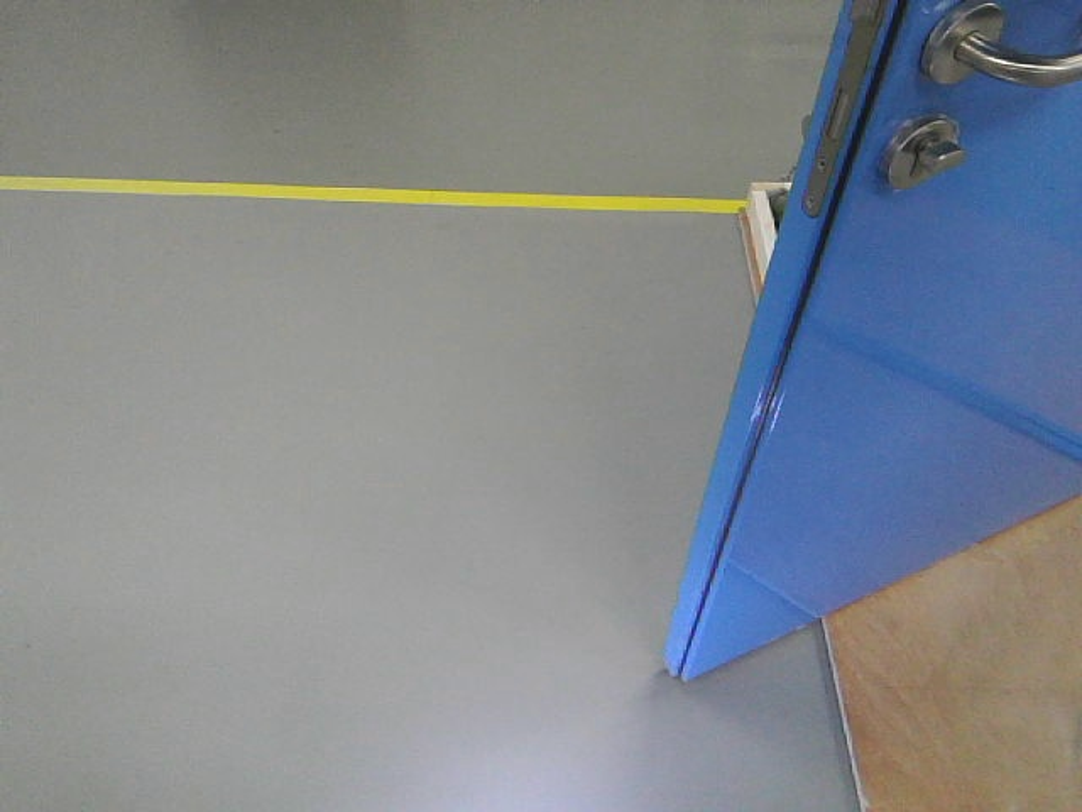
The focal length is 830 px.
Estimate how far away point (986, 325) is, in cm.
84.6
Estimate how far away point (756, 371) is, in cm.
76.4
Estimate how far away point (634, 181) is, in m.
2.109
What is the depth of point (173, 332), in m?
1.847
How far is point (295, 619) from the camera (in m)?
1.393
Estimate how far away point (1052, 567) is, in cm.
138.5
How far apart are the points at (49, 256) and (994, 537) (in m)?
2.121
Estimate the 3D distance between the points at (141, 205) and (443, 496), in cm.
124.5
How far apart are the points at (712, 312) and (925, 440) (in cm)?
85.1
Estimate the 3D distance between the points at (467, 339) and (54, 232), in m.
1.067
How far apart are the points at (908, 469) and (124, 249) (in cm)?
180.4
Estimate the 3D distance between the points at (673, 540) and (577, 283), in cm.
69.1
